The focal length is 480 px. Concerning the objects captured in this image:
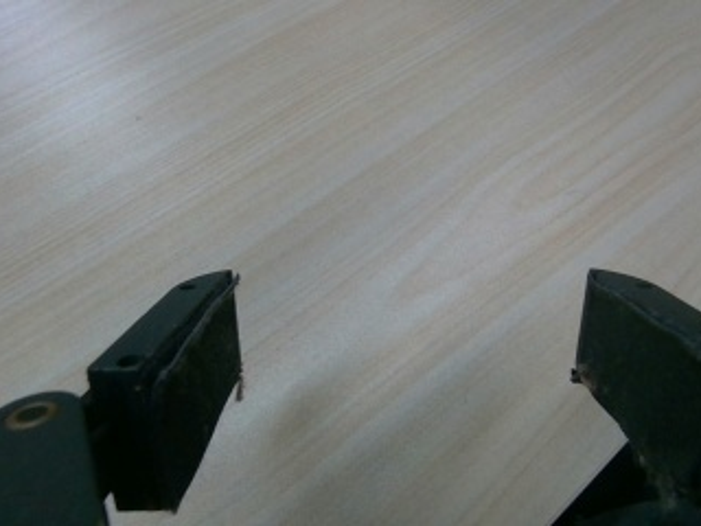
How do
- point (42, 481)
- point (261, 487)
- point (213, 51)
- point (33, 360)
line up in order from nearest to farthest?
point (42, 481) → point (261, 487) → point (33, 360) → point (213, 51)

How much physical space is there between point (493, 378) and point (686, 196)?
93mm

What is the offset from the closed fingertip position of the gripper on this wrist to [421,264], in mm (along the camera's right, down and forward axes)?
(7, -7, 33)

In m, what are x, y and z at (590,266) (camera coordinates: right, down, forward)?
(0.073, 0.001, 0.142)

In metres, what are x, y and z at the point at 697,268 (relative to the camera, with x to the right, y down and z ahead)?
(0.106, 0.002, 0.139)

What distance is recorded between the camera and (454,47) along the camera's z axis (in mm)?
193

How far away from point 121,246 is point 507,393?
12.6 centimetres

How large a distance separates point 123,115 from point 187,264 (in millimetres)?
74

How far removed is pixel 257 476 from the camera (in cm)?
12.0

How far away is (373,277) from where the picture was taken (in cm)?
14.4

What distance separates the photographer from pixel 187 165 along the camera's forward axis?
0.557ft

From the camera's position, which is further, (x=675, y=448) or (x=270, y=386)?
(x=270, y=386)

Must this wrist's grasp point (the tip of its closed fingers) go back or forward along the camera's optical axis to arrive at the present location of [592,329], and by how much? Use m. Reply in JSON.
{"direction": "back", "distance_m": 0.022}

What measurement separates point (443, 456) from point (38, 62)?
8.57 inches

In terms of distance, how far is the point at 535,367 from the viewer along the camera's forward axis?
128mm

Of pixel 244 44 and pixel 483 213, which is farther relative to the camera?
pixel 244 44

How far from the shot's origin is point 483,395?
0.412ft

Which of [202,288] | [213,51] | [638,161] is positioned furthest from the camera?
[213,51]

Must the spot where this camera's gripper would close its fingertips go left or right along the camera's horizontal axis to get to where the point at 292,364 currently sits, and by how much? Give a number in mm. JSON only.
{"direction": "left", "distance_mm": 31}

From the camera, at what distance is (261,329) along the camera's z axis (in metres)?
0.14

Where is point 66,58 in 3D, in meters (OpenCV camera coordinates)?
(-0.118, -0.085, 0.202)

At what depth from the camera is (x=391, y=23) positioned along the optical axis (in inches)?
7.95

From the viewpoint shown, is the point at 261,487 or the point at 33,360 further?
the point at 33,360

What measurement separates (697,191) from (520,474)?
0.368 feet

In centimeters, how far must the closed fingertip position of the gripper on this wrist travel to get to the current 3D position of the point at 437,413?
3.5

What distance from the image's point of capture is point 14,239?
15.9 cm

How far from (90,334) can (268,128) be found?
0.09m
